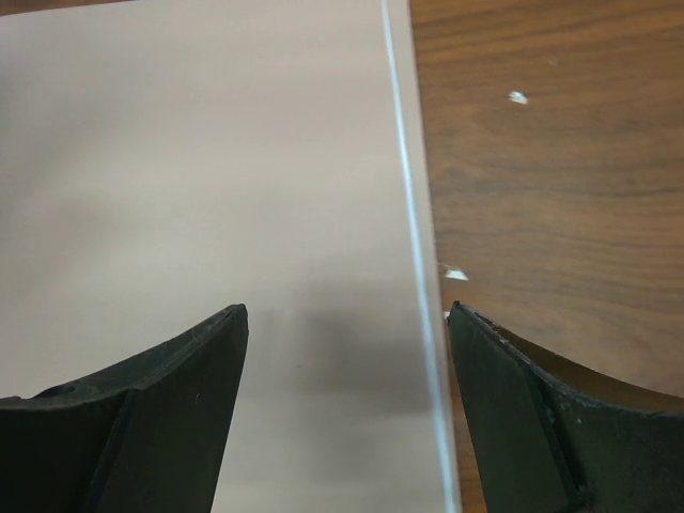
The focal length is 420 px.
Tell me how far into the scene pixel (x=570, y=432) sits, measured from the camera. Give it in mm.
Pixel (x=570, y=432) sits 68 mm from the camera.
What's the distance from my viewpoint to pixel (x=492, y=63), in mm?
From the viewpoint of this photo, pixel (x=492, y=63) is 185 mm away.
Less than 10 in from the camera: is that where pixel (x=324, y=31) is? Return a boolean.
True
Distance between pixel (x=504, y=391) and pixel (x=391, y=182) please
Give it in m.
Straight-line distance, pixel (x=504, y=391) to pixel (x=391, y=182): 0.115 m.
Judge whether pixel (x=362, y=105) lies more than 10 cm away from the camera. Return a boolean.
True
